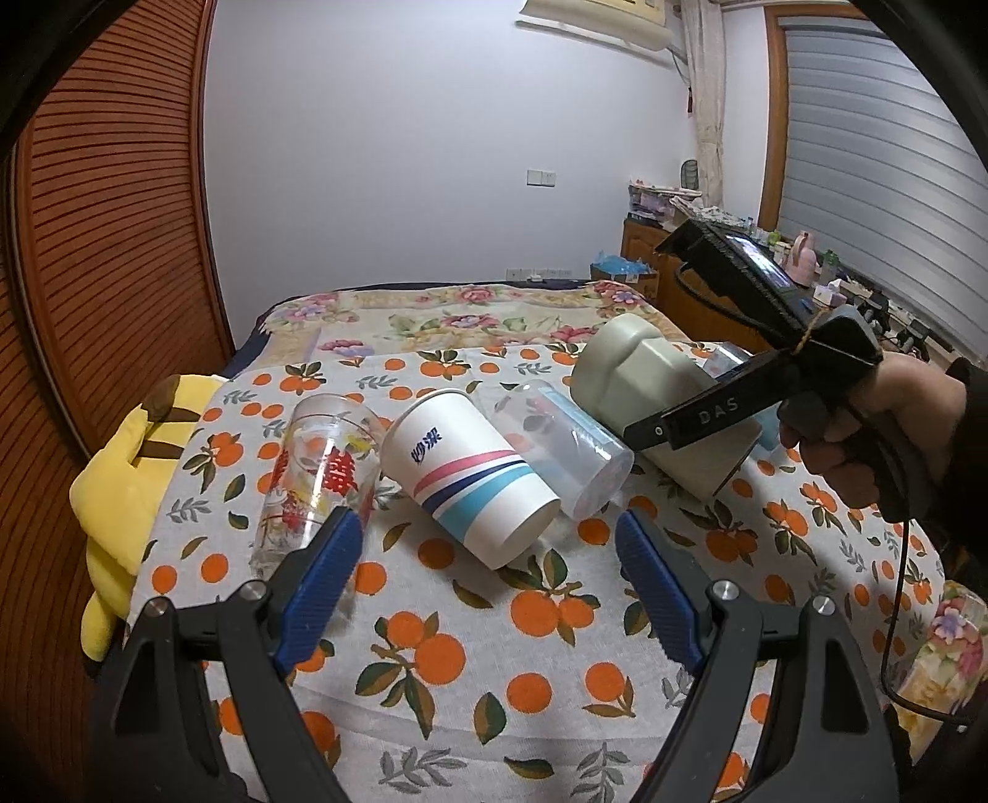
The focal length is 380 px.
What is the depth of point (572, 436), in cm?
21.2
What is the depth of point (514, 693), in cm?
13.9
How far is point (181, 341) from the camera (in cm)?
73.2
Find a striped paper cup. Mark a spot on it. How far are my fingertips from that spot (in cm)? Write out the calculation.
Where the fingertips would meet: at (490, 508), depth ~ 13.1 cm
Striped paper cup: at (451, 461), depth ~ 18.4 cm
Forward = object depth - fingertip depth = 18.4 - 13.1 = 5.3 cm
Right of the fingertips ~ -1.9 cm
Down from the fingertips ~ -0.9 cm
Total distance = sqrt(forward**2 + right**2 + down**2) = sqrt(5.3**2 + (-1.9)**2 + (-0.9)**2) = 5.7 cm
